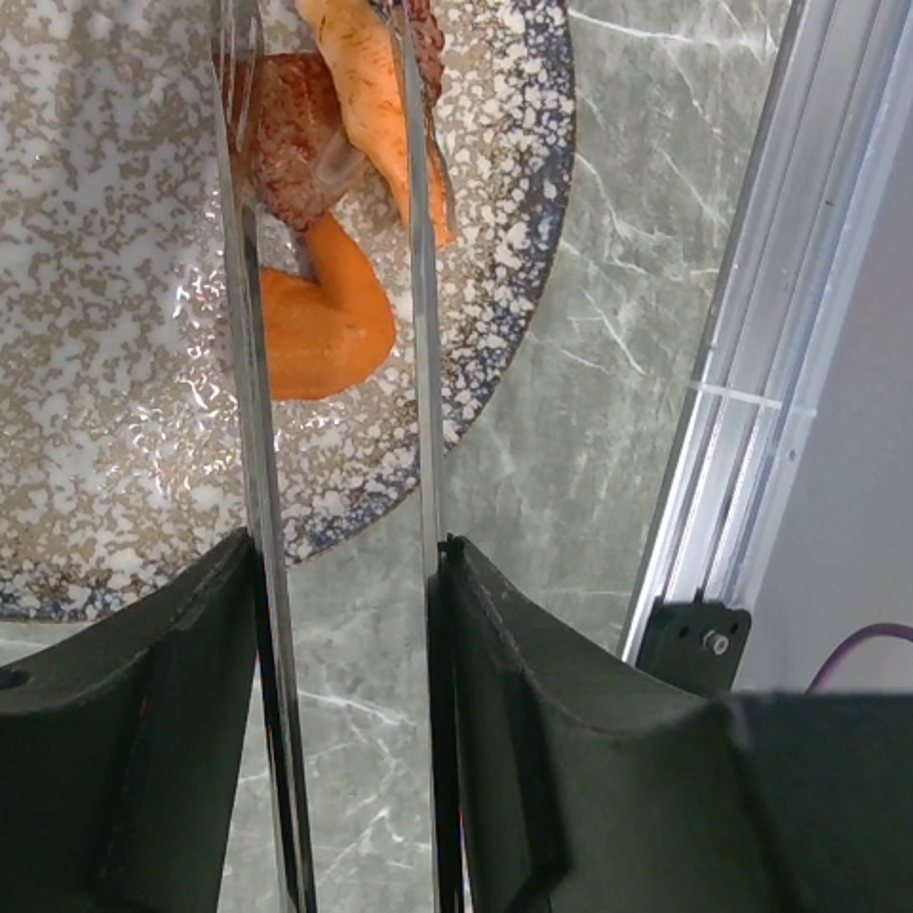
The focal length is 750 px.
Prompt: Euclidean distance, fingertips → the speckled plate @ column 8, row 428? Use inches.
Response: 4.5

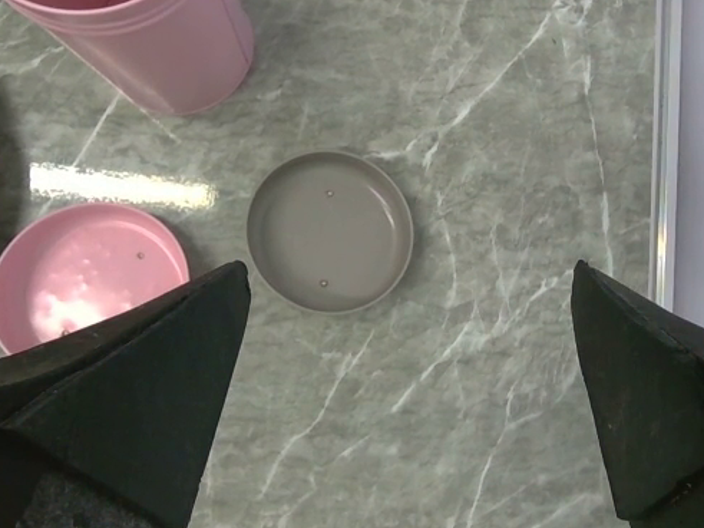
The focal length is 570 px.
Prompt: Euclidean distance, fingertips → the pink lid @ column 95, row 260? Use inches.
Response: 12.0

